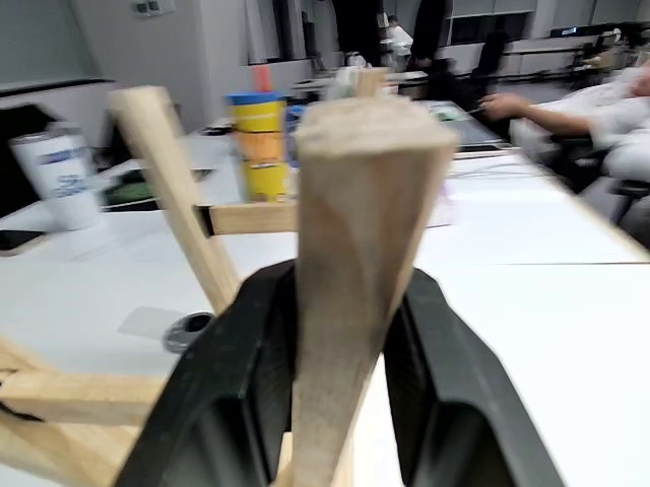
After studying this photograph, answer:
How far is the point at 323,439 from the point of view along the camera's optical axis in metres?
0.101

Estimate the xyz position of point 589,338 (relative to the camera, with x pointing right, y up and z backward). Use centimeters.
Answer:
(23.8, -7.6, -28.4)

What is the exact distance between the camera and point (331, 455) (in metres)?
0.106

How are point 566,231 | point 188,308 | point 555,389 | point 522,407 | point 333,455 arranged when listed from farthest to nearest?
1. point 566,231
2. point 188,308
3. point 555,389
4. point 333,455
5. point 522,407

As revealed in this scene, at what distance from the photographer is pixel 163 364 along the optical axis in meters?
0.294

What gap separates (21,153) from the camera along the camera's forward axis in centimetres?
52.3

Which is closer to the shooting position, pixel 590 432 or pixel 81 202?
pixel 590 432

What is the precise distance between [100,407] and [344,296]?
0.411 ft

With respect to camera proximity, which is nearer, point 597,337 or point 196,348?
point 196,348

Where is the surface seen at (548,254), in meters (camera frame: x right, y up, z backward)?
(0.283, 0.003, -0.402)

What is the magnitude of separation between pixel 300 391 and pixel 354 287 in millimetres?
42

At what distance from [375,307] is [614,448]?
26.1 cm

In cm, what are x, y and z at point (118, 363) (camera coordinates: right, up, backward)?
(-20.7, -10.4, -30.0)

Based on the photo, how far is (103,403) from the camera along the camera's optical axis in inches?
4.85

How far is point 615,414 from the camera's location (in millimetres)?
224

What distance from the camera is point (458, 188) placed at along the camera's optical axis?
0.608 metres

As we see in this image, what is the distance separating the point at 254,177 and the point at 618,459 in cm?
53.2

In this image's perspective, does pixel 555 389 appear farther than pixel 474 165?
No

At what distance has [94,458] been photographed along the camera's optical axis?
0.155 m

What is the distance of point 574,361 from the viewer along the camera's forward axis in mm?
265

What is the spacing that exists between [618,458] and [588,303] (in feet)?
0.542

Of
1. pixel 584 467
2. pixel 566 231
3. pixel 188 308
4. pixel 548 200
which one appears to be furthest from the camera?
pixel 548 200

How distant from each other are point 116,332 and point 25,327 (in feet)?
0.389
